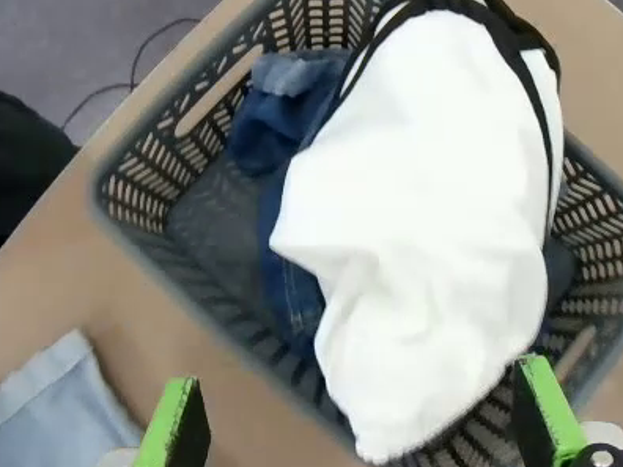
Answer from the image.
Of the spot at pixel (x=126, y=76) and the spot at pixel (x=604, y=367), the one nearer the lens is the spot at pixel (x=604, y=367).
The camera is separated from the spot at pixel (x=199, y=161) by 416 mm.
Looking at the spot at pixel (x=285, y=95) and the spot at pixel (x=372, y=88), what sits nearer the lens is the spot at pixel (x=372, y=88).
Between the spot at pixel (x=373, y=409) and the spot at pixel (x=277, y=49), the object deeper in the scene is the spot at pixel (x=277, y=49).
The real-world distance between the spot at pixel (x=373, y=409) and the spot at pixel (x=604, y=367) is approximately 140 mm.
A string stretched from the spot at pixel (x=277, y=49) to the spot at pixel (x=126, y=76) would measure 1142 mm.
